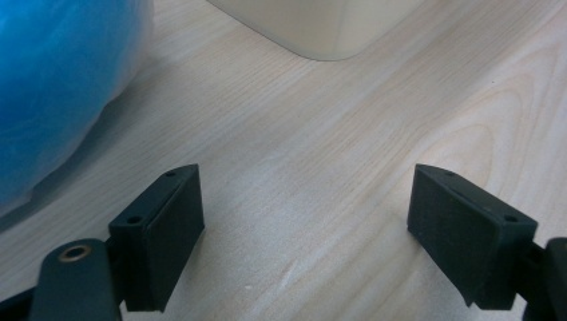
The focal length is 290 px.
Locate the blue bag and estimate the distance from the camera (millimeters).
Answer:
[54,87], 74 millimeters

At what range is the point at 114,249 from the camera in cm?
6.2

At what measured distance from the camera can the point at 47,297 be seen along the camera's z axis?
0.05 meters

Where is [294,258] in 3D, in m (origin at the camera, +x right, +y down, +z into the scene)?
(0.004, 0.033, 0.098)

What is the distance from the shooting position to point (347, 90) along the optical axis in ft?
0.45

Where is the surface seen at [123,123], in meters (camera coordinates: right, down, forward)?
(-0.069, -0.016, 0.125)

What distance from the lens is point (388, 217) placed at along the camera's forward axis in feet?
0.35

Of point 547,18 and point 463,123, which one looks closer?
point 463,123

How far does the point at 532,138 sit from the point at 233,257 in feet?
0.44

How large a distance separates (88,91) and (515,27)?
212 millimetres

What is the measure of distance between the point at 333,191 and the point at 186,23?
126 millimetres

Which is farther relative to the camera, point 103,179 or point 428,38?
point 428,38

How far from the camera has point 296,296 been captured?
9.2 cm

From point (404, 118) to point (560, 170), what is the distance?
0.06 meters

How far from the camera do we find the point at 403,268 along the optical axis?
9.7 centimetres

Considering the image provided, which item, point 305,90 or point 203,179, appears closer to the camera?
point 203,179

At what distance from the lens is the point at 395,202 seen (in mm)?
109

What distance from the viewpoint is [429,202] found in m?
0.08
